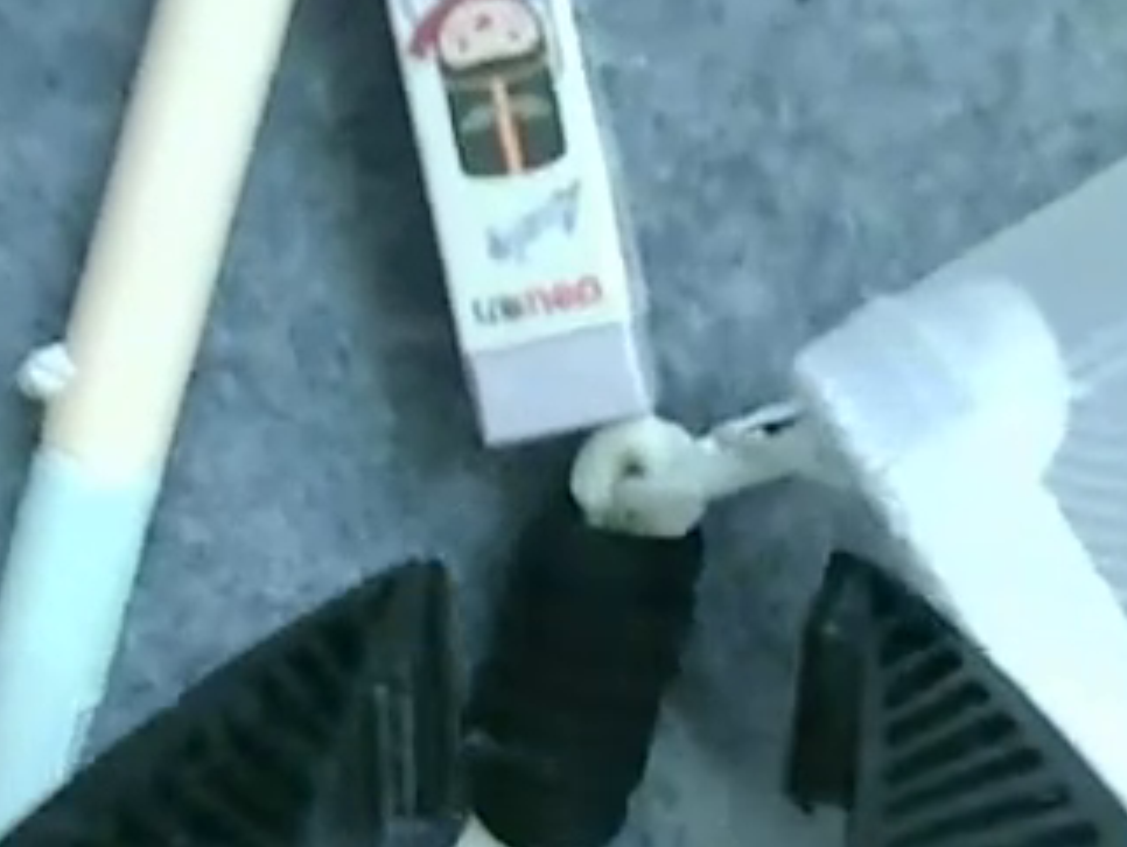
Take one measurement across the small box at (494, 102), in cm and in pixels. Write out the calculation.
Actual size ≈ 1.6 cm
Endpoints: (414, 120), (588, 82)
Size in the image = √((588 - 414)² + (120 - 82)²) = 178 px
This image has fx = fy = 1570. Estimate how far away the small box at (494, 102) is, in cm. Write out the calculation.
Depth = focal length · actual size / size in the image = 1570 · 1.6 / 178 = 14.1 cm
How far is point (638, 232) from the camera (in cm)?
15.5
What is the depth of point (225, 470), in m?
0.16
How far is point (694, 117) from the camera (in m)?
0.15
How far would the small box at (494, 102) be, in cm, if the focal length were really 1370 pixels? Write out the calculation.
Depth = focal length · actual size / size in the image = 1370 · 1.6 / 178 = 12.3 cm
